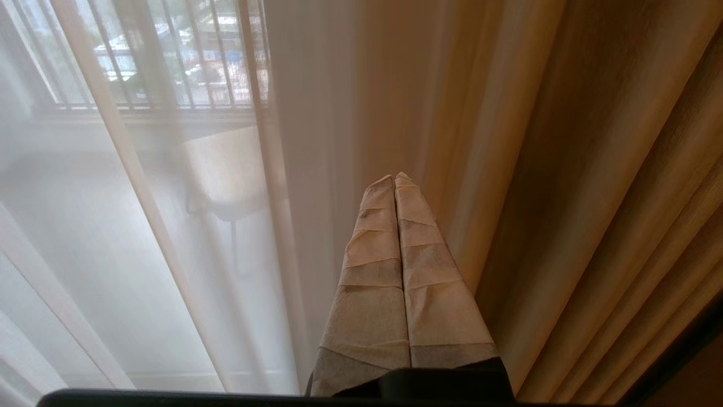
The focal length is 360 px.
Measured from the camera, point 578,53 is 40.3 cm away.
